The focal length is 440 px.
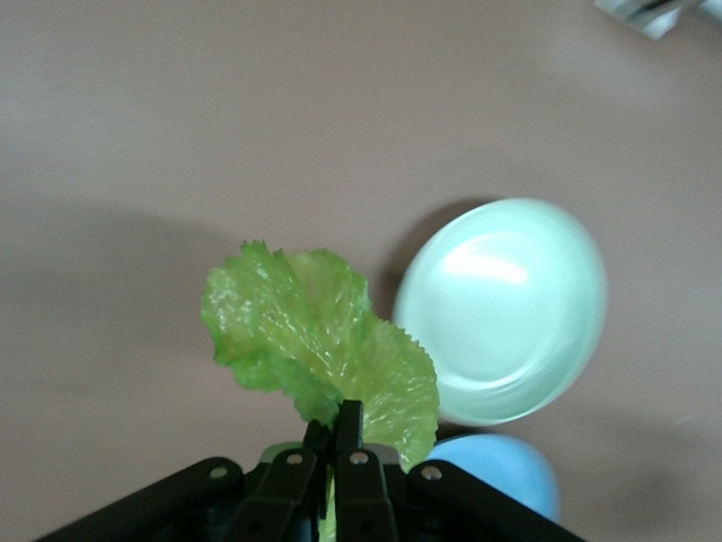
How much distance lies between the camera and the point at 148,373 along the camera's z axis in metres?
0.334

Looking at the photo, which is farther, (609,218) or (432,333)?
(609,218)

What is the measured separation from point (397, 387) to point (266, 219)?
211mm

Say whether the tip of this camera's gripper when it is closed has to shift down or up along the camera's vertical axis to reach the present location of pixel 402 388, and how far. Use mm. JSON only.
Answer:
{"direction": "up", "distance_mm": 19}

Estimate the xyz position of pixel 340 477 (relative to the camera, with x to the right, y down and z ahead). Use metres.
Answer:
(-0.006, 0.051, 0.111)

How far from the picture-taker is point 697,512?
520mm

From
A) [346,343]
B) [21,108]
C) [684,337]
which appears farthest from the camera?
[684,337]

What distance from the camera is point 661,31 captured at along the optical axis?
39.7 centimetres

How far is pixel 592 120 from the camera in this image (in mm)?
399

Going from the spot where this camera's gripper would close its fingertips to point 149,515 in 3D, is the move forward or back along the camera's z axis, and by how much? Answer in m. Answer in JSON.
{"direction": "back", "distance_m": 0.068}

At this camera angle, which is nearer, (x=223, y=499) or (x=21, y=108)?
(x=223, y=499)

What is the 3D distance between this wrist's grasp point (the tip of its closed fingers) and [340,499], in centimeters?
6.8

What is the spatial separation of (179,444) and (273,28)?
0.328 metres

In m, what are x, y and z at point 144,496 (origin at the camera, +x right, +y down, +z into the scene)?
(-0.052, 0.052, 0.103)

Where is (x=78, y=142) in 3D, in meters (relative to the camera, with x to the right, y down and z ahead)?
(-0.196, -0.091, 0.297)

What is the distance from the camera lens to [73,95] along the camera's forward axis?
0.292 metres

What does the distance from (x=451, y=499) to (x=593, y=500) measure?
1.579ft

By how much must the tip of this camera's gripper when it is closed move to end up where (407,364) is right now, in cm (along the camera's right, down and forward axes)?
(2.8, -2.7, 1.1)

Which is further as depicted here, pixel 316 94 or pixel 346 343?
pixel 316 94

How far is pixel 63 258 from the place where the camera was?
0.306m

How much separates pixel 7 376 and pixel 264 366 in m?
0.273

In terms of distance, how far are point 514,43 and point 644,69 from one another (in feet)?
0.456

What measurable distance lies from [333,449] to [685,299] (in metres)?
0.478

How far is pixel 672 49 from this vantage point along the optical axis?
16.08 inches

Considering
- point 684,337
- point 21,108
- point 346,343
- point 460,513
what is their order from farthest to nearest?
point 684,337 > point 21,108 > point 346,343 > point 460,513

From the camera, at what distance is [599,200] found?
0.415m

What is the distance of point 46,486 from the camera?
32.7 cm
